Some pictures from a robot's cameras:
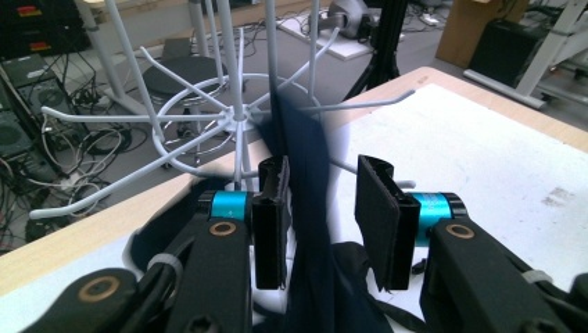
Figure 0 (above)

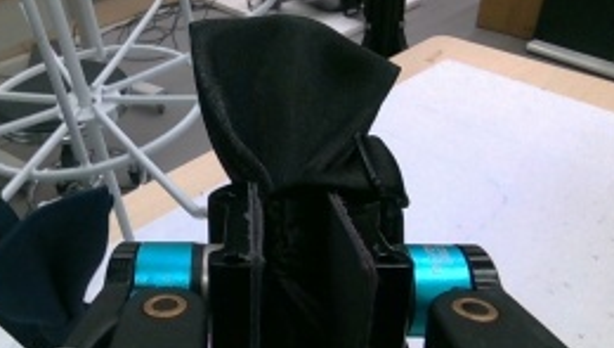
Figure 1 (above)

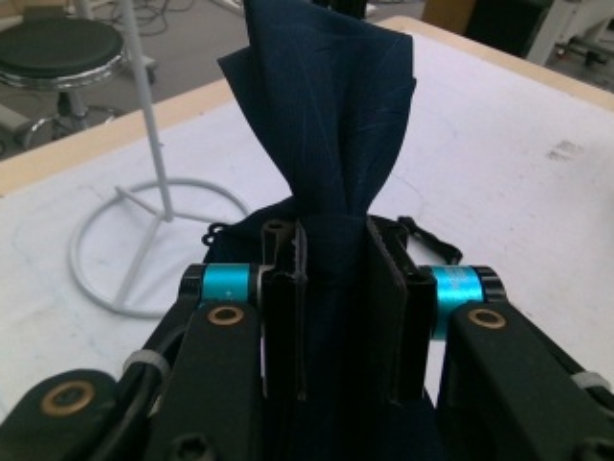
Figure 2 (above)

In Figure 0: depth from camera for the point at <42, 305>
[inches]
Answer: 11.6 in
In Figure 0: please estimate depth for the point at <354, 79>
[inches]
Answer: 78.4 in
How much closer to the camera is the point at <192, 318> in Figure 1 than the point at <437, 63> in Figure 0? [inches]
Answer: 82.3 in
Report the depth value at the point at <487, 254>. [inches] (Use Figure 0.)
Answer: 2.4 in
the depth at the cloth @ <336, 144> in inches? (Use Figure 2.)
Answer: 3.2 in
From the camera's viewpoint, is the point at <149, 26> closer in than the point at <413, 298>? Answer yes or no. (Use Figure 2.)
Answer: no
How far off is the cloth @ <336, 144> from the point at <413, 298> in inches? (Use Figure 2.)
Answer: 1.3 in
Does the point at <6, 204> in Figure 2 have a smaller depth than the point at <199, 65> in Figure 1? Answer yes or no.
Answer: no
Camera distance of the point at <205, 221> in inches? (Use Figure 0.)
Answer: 3.0 in
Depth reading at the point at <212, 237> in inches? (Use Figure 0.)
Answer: 2.6 in
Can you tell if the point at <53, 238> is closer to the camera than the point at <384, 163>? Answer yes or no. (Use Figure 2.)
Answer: no
